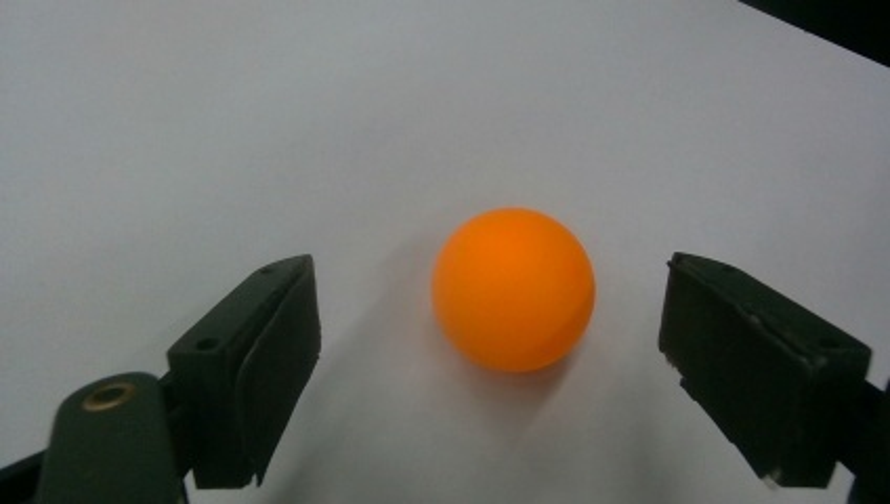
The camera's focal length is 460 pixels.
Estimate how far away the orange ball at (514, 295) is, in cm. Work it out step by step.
Actual size ≈ 3.7 cm
Edges: (514, 208), (514, 370)
Size in pixels = 370 − 208 = 162 px
Depth = focal length × actual size / size in pixels = 460 × 3.7 / 162 = 10.5 cm
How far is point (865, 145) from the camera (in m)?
0.195
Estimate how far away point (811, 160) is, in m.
0.185
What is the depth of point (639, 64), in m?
0.211
